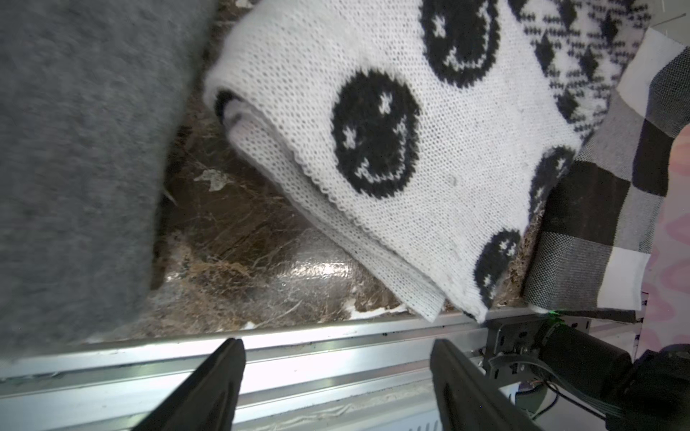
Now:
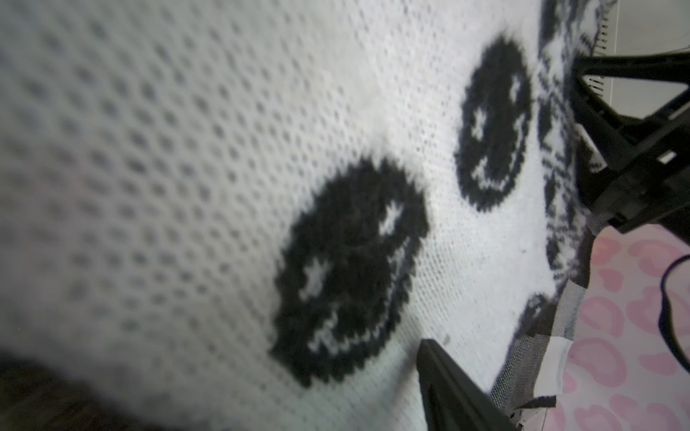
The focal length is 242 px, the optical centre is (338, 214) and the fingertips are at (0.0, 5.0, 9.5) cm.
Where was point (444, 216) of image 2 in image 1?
[429, 97]
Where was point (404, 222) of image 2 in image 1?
[397, 104]
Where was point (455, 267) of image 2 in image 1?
[451, 132]
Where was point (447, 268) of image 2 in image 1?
[444, 134]
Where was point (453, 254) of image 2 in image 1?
[446, 123]
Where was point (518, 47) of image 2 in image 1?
out of view
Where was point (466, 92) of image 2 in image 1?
[420, 10]
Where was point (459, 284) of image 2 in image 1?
[458, 144]
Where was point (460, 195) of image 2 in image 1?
[438, 80]
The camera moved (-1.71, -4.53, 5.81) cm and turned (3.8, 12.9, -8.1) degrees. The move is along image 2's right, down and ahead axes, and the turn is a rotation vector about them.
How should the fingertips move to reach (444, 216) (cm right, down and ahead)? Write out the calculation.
Match in image 1: (429, 97)
Lens distortion: small, but non-square pixels can throw off triangulation
Depth ~ 9.3 cm
Right of the camera = (x - centre x) * depth / focal length = (444 - 338) * 9.3 / 242 = 4.1 cm
Down from the camera = (y - centre y) * depth / focal length = (216 - 214) * 9.3 / 242 = 0.1 cm
Offset = (right, down, depth) - fingertips = (4.1, 0.1, 9.3) - (0.0, 5.0, 9.5) = (4.1, -4.9, -0.2) cm
Would closing now pinch that exact spot? no
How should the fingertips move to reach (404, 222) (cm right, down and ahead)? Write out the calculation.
Match in image 1: (397, 104)
Lens distortion: small, but non-square pixels can throw off triangulation
Depth ~ 7.9 cm
Right of the camera = (x - centre x) * depth / focal length = (404 - 338) * 7.9 / 242 = 2.2 cm
Down from the camera = (y - centre y) * depth / focal length = (222 - 214) * 7.9 / 242 = 0.3 cm
Offset = (right, down, depth) - fingertips = (2.2, 0.3, 7.9) - (0.0, 5.0, 9.5) = (2.2, -4.7, -1.6) cm
Would closing now pinch that exact spot? no
